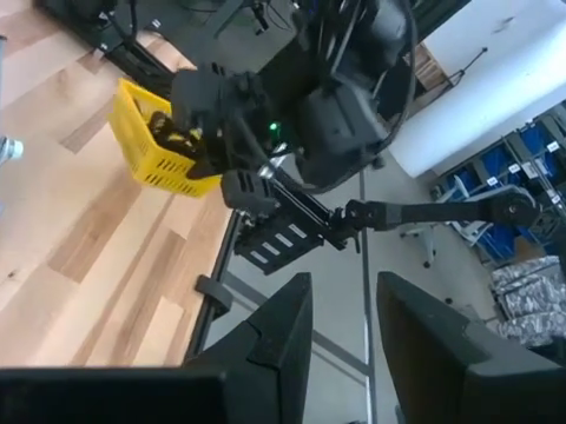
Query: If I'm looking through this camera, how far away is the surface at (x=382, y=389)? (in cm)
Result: About 219.0 centimeters.
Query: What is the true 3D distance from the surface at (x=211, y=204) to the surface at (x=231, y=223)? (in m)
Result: About 0.046 meters.
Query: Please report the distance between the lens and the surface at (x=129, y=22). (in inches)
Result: About 26.7 inches.
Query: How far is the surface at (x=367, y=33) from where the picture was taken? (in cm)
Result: About 30.2 centimeters.
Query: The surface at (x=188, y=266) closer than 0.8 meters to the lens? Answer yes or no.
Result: Yes.
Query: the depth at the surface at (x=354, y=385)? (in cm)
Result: About 202.5 centimeters.
